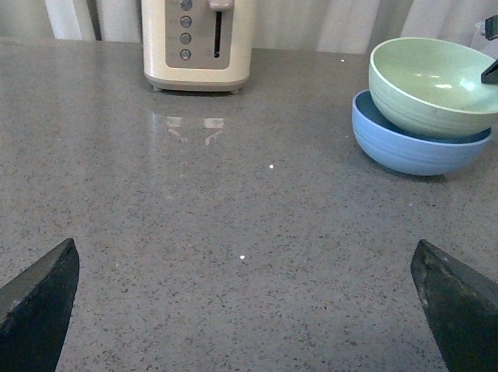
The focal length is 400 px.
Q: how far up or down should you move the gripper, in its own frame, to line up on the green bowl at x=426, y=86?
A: Down: 0.069 metres.
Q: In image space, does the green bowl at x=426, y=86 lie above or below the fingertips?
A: Above.
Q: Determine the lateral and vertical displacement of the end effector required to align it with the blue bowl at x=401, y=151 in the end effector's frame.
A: Right: 0.174 metres / down: 0.100 metres.
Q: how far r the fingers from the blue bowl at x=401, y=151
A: About 0.321 metres.
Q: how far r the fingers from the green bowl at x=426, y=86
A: About 0.424 metres.
